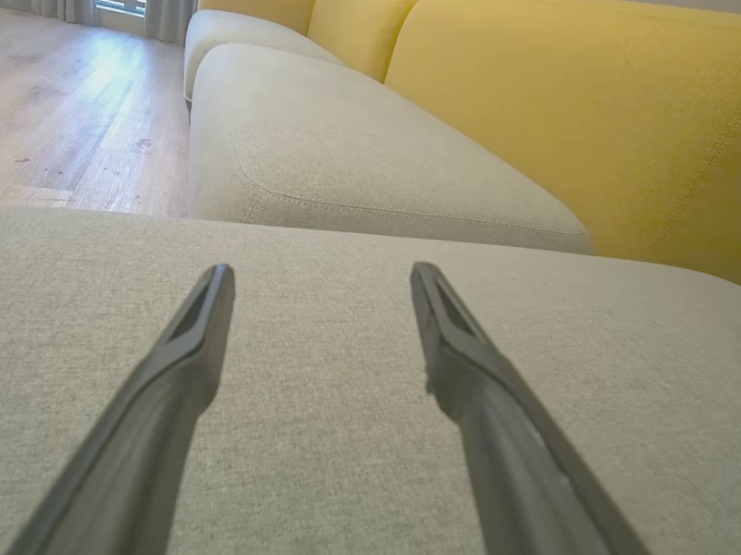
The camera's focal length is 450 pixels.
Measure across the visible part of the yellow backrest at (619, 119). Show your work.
Real size ≈ 41.0 cm
Edges: (593, 241), (644, 3)
Size in pixels = √((644 − 593)² + (241 − 3)²) = 243 px
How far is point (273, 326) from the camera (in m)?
0.22
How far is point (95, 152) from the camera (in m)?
1.28
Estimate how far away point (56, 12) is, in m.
2.94
